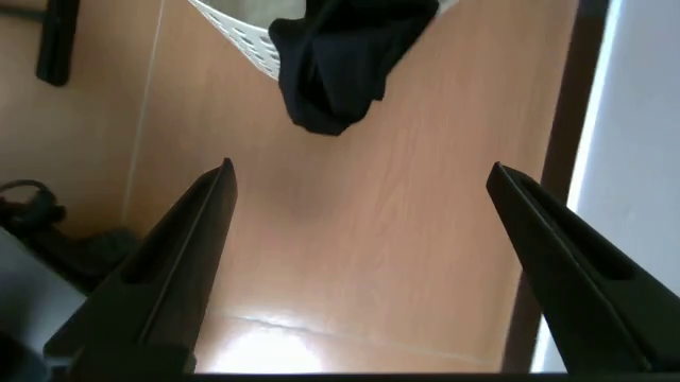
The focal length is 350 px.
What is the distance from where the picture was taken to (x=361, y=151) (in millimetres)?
695

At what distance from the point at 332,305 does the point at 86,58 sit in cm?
69.9

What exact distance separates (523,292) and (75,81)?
0.99 m

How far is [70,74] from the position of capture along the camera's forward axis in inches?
26.93

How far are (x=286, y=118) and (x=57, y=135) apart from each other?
1.519ft

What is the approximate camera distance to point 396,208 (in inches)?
27.48

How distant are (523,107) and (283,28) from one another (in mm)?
545

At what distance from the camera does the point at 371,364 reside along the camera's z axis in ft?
2.30

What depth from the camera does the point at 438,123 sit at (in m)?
0.70

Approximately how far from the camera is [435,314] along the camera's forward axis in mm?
703

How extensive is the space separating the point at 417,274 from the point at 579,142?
1.284ft

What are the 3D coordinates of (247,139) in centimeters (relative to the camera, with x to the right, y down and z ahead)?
(-18.4, -10.1, 69.2)

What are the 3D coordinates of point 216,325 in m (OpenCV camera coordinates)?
(-0.249, 0.273, 0.697)

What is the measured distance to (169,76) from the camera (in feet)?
2.26

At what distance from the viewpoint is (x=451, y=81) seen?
69.5 cm

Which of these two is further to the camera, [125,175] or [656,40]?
[125,175]

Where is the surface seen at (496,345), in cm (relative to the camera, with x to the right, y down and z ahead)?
(32.2, 31.8, 70.7)

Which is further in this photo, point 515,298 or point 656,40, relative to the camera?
point 515,298

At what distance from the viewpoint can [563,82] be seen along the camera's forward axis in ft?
2.27

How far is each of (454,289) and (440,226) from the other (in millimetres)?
131
